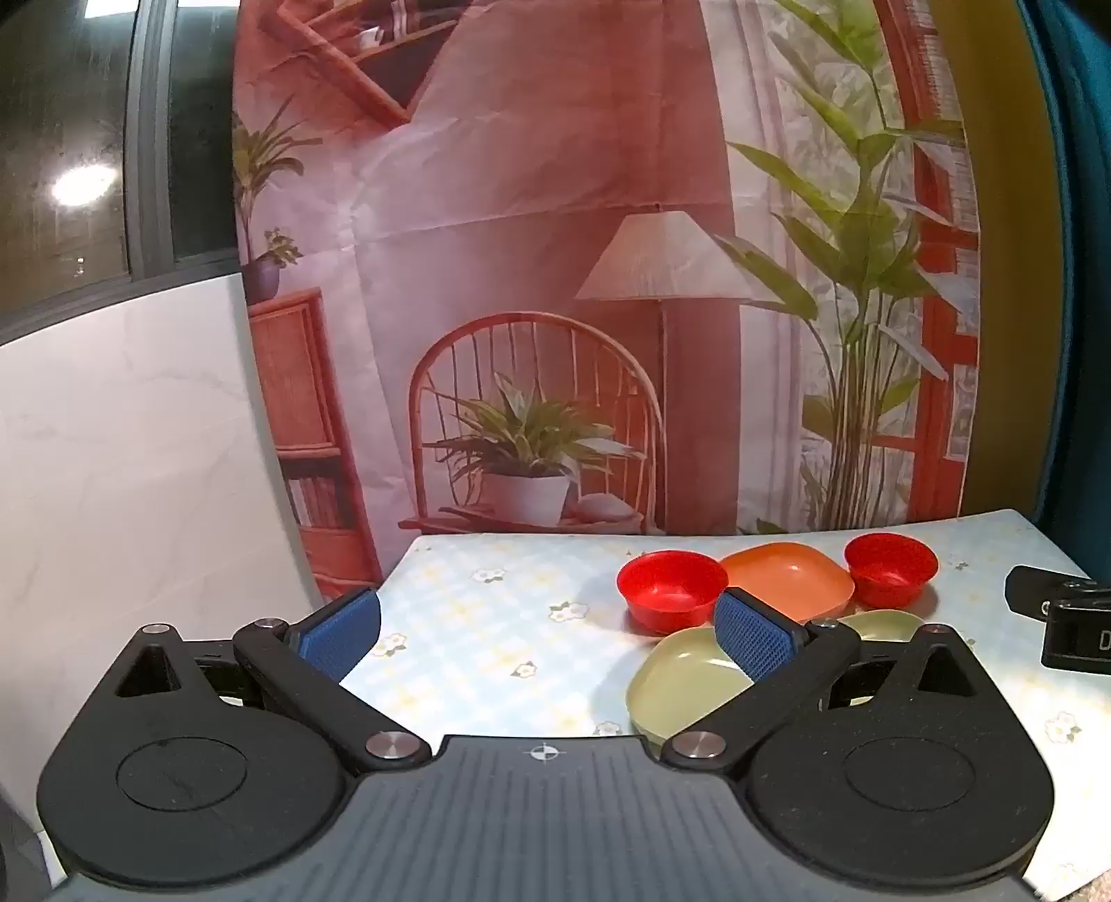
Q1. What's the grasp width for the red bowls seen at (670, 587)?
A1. 11.5 centimetres

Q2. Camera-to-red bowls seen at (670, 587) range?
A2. 57.6 centimetres

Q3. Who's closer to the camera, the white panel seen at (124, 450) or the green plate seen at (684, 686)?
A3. the green plate

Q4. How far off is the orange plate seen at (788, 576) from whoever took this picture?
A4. 57.1 centimetres

